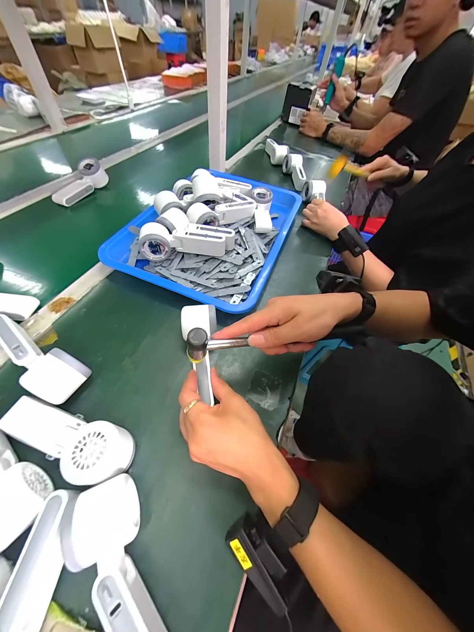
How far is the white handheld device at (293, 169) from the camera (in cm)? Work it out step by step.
Opposite edges: (290, 153), (298, 191)
Real size: about 12.9 cm
Size in the image = sqrt((298 - 290)^2 + (191 - 153)^2) = 39 px
Focal length: about 220 px
Depth = focal length * real size / size in the image = 220 * 12.9 / 39 = 72.8 cm
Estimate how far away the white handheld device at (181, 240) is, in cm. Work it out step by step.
Opposite edges: (138, 242), (234, 242)
Real size: about 19.2 cm
Size in the image = 234 - 138 = 96 px
Depth = focal length * real size / size in the image = 220 * 19.2 / 96 = 44.0 cm
